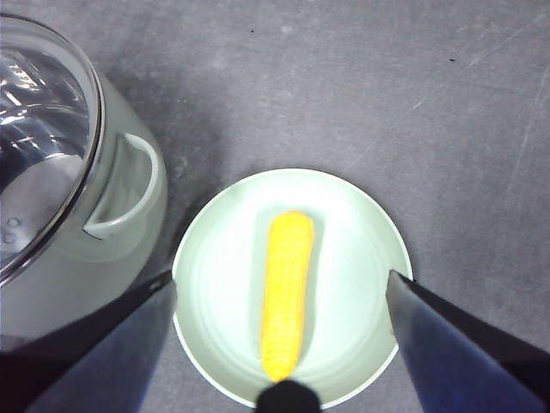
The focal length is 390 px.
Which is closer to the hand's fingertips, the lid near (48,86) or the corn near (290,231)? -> The corn
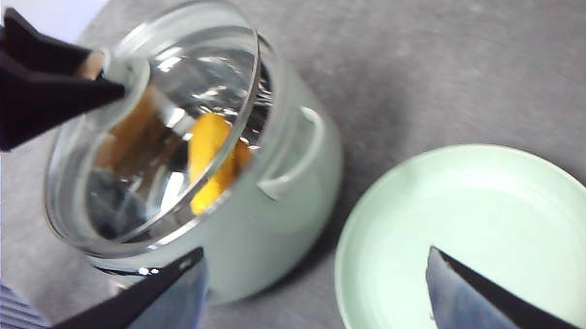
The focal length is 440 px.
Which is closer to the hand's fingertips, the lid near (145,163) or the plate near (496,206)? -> The plate
